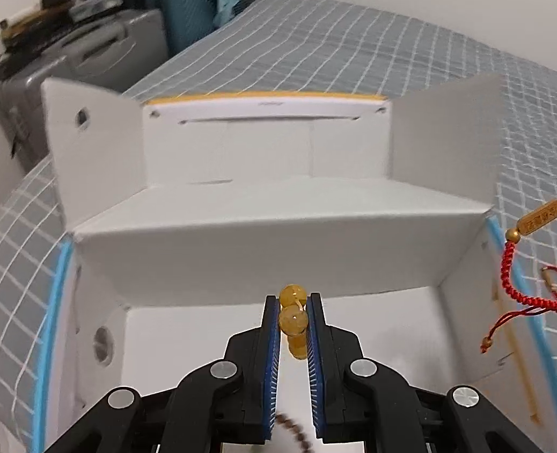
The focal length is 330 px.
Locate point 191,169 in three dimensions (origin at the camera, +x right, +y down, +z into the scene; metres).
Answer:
(-0.115, -0.075, 0.419)

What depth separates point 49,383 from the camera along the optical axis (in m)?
0.146

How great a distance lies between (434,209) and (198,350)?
0.230 metres

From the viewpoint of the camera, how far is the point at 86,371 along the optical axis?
196 millimetres

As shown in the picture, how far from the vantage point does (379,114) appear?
0.425 m

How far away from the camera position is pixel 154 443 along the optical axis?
0.065 metres

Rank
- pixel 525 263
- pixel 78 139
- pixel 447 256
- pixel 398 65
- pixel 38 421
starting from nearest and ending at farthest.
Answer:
pixel 38 421 < pixel 78 139 < pixel 447 256 < pixel 525 263 < pixel 398 65

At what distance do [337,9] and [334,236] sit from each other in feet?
3.202

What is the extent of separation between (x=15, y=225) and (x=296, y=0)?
1.051 metres

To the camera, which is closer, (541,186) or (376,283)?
(376,283)

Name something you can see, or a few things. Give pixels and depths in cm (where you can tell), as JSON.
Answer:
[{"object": "bracelet", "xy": [294, 313]}, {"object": "open white cardboard box", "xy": [272, 220], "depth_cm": 21.9}]

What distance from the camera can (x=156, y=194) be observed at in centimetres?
35.6

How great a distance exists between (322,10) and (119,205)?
94.4 centimetres

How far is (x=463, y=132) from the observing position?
0.266 m

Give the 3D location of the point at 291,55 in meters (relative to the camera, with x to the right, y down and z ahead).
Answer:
(0.029, -0.421, 0.735)

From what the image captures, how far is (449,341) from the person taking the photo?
27.9 cm

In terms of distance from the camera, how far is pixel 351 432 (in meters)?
0.066

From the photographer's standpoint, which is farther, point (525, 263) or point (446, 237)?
point (525, 263)
